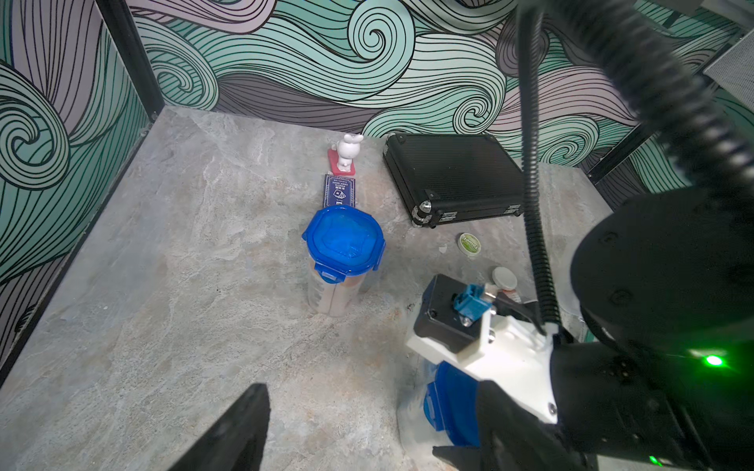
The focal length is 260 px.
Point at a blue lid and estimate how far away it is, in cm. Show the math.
Pixel: (344, 238)
Edge pixels: (309, 252), (380, 228)
Size in pixels = sqrt((380 - 309)^2 + (252 - 228)^2) = 75 px
Physical size: about 8.4 cm
Depth = focal length * physical size / size in pixels = 260 * 8.4 / 75 = 29.1 cm
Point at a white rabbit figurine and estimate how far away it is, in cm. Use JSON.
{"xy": [349, 146], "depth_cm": 51.0}
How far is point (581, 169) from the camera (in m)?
0.790
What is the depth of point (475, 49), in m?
0.536
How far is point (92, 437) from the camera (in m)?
0.269
